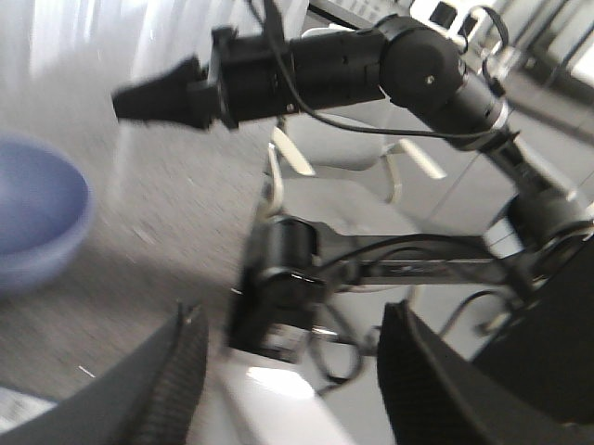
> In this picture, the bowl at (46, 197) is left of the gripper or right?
left
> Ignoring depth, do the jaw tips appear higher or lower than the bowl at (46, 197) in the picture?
lower
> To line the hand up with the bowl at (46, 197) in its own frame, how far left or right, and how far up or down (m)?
left by 0.231; down by 0.074
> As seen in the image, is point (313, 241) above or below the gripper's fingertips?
above
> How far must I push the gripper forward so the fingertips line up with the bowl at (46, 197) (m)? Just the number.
0.314
